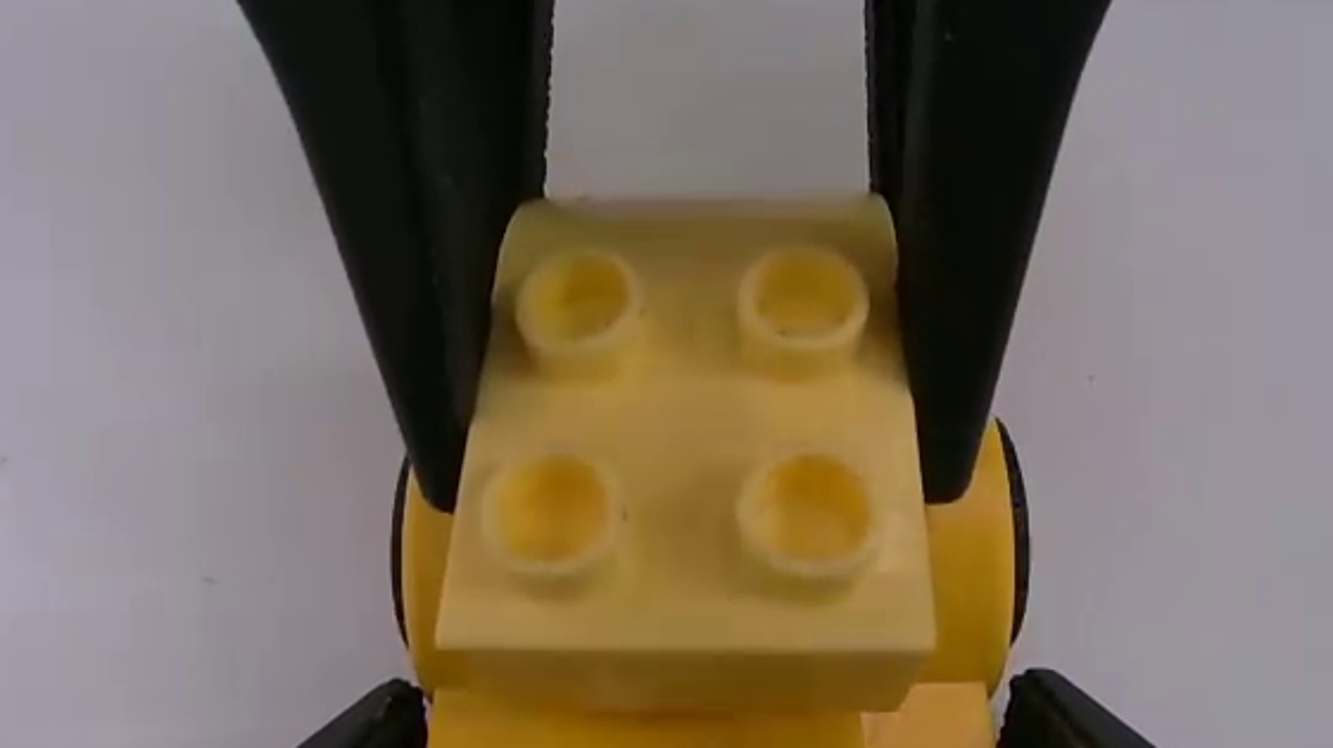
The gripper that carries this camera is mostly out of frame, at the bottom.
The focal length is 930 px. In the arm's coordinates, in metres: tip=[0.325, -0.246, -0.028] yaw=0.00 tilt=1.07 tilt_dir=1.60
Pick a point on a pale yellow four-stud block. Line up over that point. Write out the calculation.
Pale yellow four-stud block: at (685, 554)
Where the gripper would land: (721, 730)
Error right in the image ~ 0.000 m
Error up in the image ~ 0.002 m
Image right, in the arm's axes = (cos(yaw), sin(yaw)) = (cos(0.00), sin(0.00)) = (1.000, 0.000)
Image up, in the arm's axes = (-sin(yaw), cos(yaw)) = (0.000, 1.000)
Move = error right * image right + error up * image up = 0.000 * (1.000, 0.000) + 0.002 * (0.000, 1.000) = (0.000, 0.002) m
New position = tip + move = (0.325, -0.246) + (0.000, 0.002) = (0.325, -0.244) m
Distance to move = sqrt(0.000**2 + 0.002**2) = 0.002 m
Lined up before the move (within 0.02 m)? 0.002 < 0.02, so yes
